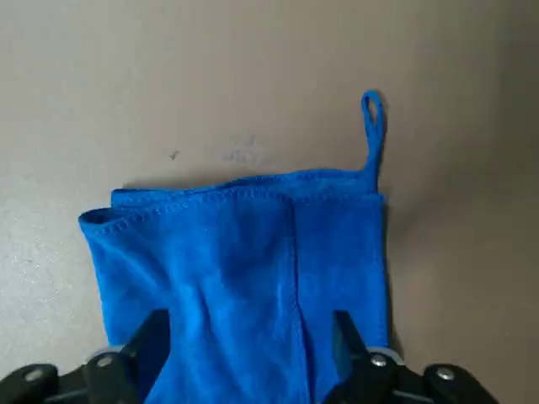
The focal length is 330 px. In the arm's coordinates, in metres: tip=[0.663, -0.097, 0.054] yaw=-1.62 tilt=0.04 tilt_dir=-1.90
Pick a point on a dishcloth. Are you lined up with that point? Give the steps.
Dishcloth: pixel (244, 285)
Spot straight below the gripper: (253, 290)
Offset right in the picture: about -0.005 m
Offset up in the picture: about 0.003 m
Picture right, in the arm's axes = (cos(yaw), sin(yaw)) = (cos(-1.62), sin(-1.62)) = (-0.049, -0.999)
Picture up, in the arm's axes = (-sin(yaw), cos(yaw)) = (0.999, -0.049)
Move = offset right * picture right + offset up * picture up = -0.005 * (-0.049, -0.999) + 0.003 * (0.999, -0.049) = (0.003, 0.005) m
Target = tip + move = (0.663, -0.097) + (0.003, 0.005) = (0.666, -0.092) m
Distance to move = sqrt(0.003^2 + 0.005^2) = 0.006 m
Lined up (within 0.02 m)? 0.006 < 0.02, so yes
